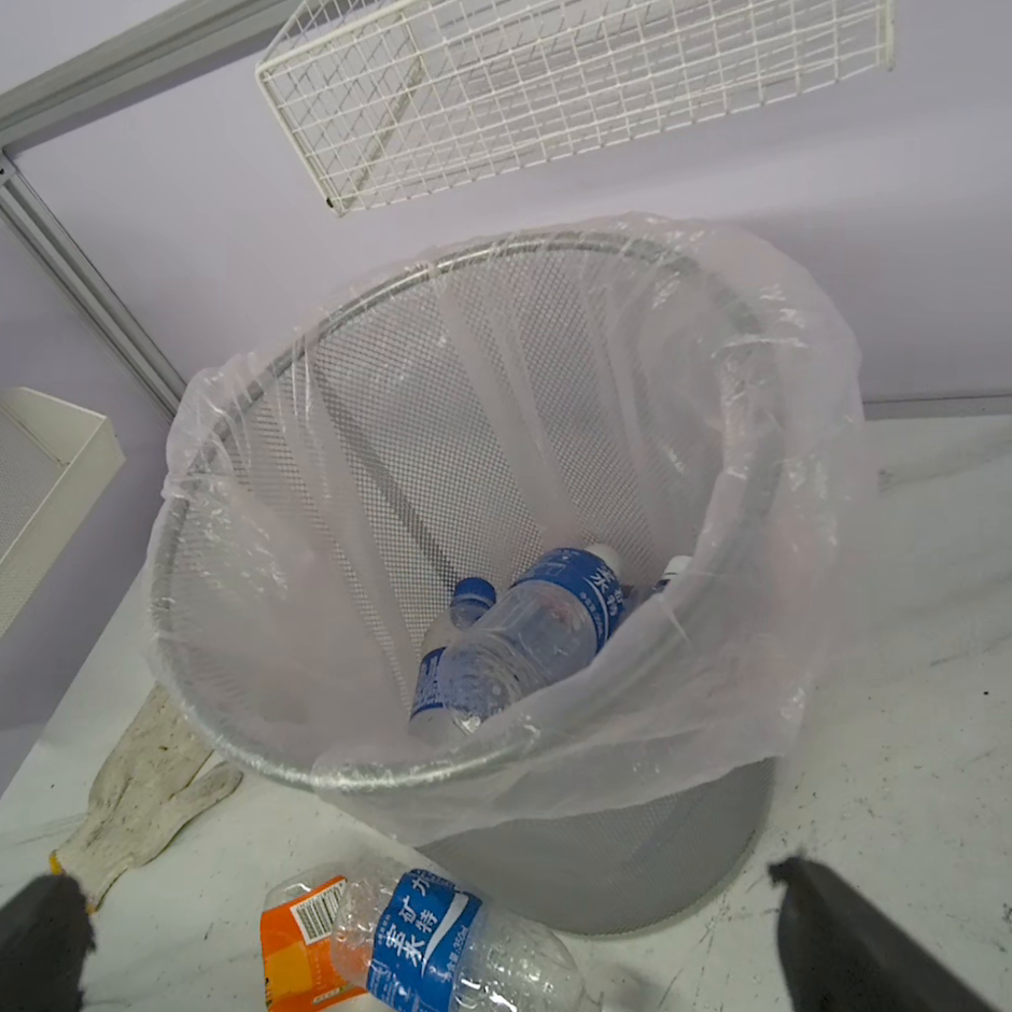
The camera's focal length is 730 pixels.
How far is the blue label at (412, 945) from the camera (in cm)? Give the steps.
Actual size ≈ 4.5 cm
Endpoints: (375, 936), (458, 957)
Size in pixels = √((458 − 375)² + (957 − 936)²) = 86 px
Distance = focal length × actual size ÷ size in pixels = 730 × 4.5 ÷ 86 = 38.2 cm
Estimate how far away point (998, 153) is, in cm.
42.4
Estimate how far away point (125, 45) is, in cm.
54.0
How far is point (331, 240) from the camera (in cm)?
64.5
